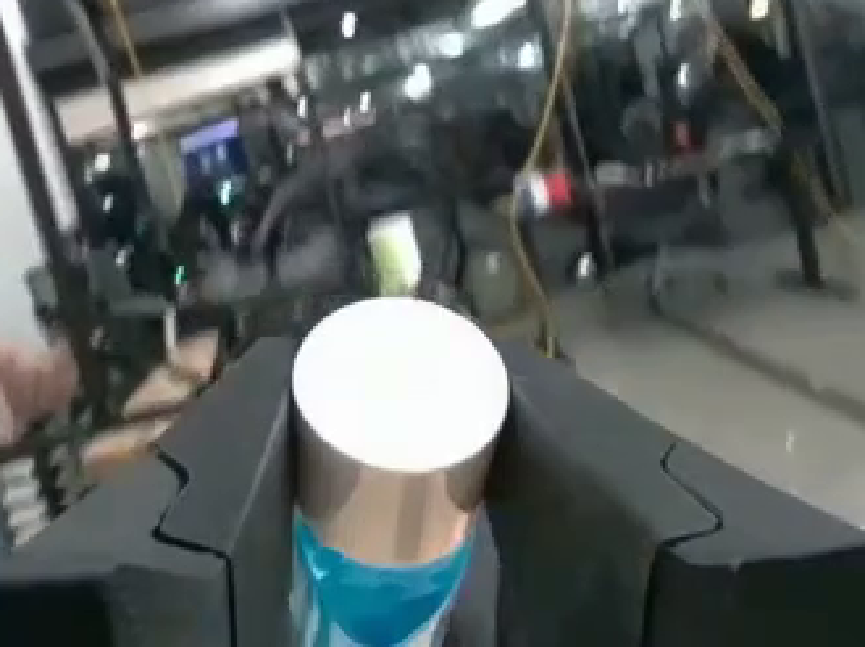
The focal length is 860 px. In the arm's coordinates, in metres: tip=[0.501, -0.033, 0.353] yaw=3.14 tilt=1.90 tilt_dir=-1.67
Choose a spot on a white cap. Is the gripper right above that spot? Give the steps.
White cap: at (398, 395)
Spot straight below the gripper: (400, 377)
Gap right in the picture ≈ -0.002 m
Gap up in the picture ≈ -0.010 m
Picture right, in the arm's axes = (cos(yaw), sin(yaw)) = (cos(3.14), sin(3.14)) = (-1.000, 0.002)
Picture up, in the arm's axes = (-sin(yaw), cos(yaw)) = (-0.002, -1.000)
Move = gap right × picture right + gap up × picture up = -0.002 × (-1.000, 0.002) + (-0.010) × (-0.002, -1.000) = (0.002, 0.010) m
Target = tip + move = (0.501, -0.033) + (0.002, 0.010) = (0.503, -0.023) m
Distance to move = √(0.002² + 0.010²) = 0.010 m
Lined up (within 0.02 m)? 0.010 < 0.02, so yes
